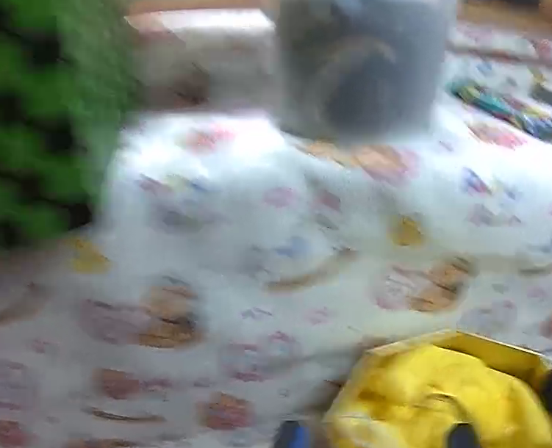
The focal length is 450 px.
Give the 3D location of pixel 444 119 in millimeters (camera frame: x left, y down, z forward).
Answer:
(-82, -56, 216)

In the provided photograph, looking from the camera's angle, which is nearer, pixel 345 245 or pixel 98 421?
pixel 345 245

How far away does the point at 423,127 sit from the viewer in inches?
7.67

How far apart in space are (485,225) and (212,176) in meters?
0.120

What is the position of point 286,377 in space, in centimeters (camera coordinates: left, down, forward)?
(-0.4, 7.6, 21.8)

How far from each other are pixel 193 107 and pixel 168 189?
0.313ft

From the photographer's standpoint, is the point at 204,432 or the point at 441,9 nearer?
the point at 441,9

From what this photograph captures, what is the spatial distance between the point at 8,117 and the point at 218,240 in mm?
93

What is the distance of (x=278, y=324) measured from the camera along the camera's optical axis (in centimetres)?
20.1

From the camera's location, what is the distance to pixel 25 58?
0.106 m

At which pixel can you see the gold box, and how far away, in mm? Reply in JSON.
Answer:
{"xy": [519, 359], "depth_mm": 206}

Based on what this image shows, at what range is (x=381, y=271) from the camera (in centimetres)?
20.1

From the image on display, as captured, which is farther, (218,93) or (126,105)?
(218,93)

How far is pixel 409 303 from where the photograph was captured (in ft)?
0.702

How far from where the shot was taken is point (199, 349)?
19.8 centimetres

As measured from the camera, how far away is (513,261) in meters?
0.206

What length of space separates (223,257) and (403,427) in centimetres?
12.0

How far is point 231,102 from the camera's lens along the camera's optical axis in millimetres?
249
